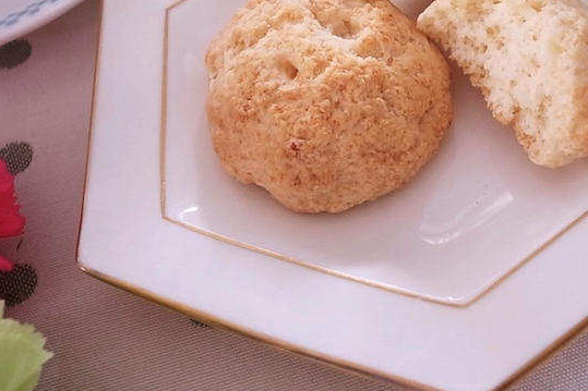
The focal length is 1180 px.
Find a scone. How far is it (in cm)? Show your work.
Position in the image: (325, 96)
Edge pixels: (210, 76), (450, 118)
Size in the image = √((450 - 210)² + (118 - 76)²) = 244 px
Physical size ≈ 6.6 cm
Depth = focal length · physical size / size in the image = 1180 · 6.6 / 244 = 31.9 cm
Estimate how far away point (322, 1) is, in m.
0.340
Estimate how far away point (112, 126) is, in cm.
33.9
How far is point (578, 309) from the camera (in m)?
0.275
